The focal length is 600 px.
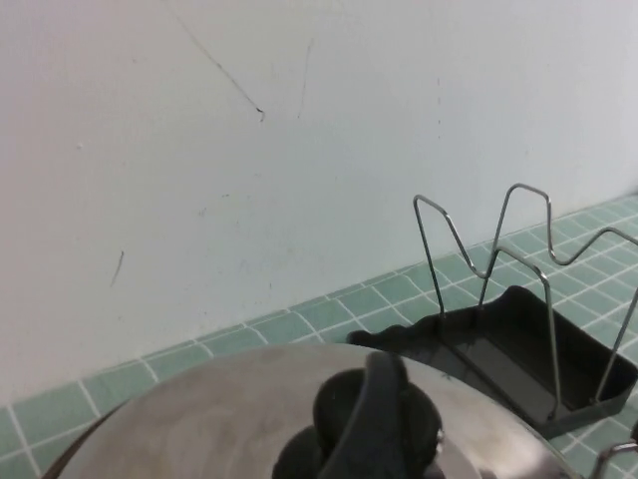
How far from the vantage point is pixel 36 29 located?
1.148 feet

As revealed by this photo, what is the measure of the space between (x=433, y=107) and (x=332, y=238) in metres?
0.162

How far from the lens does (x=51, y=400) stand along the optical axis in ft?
1.487

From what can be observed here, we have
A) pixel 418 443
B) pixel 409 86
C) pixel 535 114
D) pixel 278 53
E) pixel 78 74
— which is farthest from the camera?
pixel 535 114

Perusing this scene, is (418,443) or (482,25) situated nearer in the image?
(418,443)

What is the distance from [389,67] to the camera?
532 mm

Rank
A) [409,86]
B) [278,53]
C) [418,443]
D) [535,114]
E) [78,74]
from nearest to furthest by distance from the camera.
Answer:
1. [418,443]
2. [78,74]
3. [278,53]
4. [409,86]
5. [535,114]

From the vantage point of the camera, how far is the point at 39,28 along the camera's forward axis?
0.351m

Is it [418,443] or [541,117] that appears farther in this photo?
[541,117]

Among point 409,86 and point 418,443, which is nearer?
point 418,443

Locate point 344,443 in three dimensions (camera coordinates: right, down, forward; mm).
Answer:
(4, 26, 79)

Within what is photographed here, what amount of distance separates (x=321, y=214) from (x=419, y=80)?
15.4cm

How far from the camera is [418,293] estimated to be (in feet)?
2.135

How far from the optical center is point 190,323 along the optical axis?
523mm

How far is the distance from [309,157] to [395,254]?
0.629 ft

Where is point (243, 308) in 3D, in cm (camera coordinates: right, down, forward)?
(-6.6, 5.7, 55.6)

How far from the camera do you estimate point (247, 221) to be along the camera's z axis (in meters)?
0.510

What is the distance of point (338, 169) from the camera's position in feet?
1.803

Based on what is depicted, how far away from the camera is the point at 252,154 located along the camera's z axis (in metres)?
0.483

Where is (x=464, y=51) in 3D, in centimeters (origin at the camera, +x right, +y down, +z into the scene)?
(14.3, -18.8, 58.1)

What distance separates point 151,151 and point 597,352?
420 mm

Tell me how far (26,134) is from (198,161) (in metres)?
0.122

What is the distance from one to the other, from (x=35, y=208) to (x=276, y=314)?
0.255 meters
